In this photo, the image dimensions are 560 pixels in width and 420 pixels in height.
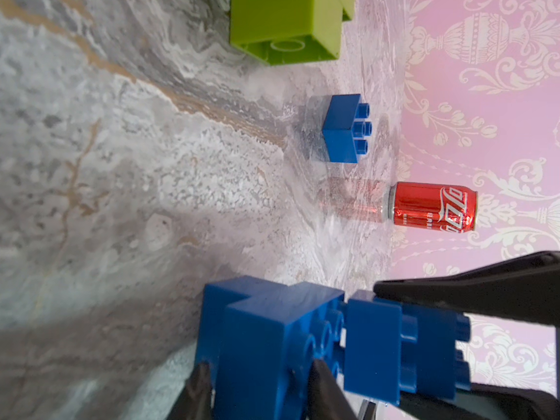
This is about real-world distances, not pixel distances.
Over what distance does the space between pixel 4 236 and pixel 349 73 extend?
0.831ft

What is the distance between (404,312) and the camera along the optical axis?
0.135 meters

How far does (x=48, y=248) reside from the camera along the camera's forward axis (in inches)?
2.62

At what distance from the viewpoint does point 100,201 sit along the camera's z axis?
7.6 centimetres

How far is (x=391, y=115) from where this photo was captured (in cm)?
48.0

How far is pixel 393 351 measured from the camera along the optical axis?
4.89 inches

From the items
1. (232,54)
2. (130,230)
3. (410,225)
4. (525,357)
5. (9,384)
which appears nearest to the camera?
(9,384)

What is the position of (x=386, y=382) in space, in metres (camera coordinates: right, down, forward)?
(0.037, 0.057, 0.124)

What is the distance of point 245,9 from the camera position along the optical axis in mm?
110

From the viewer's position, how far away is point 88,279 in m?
0.076

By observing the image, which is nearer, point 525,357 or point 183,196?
point 183,196

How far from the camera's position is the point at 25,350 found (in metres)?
0.065

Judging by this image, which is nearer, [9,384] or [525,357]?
[9,384]

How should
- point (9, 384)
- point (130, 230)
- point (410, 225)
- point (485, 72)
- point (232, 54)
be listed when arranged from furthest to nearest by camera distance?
point (485, 72) → point (410, 225) → point (232, 54) → point (130, 230) → point (9, 384)

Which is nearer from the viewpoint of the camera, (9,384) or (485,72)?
(9,384)

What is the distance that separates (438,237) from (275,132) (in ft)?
1.940

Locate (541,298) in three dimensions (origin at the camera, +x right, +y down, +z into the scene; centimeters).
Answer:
(8.2, 2.6, 11.2)

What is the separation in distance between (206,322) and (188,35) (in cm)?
8.8

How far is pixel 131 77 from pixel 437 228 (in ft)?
1.668

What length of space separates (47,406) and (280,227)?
0.116m

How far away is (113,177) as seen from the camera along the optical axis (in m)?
0.078

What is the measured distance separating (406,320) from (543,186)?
1.988ft

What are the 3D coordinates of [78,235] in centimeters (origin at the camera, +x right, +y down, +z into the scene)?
(-4.6, 0.5, 7.2)
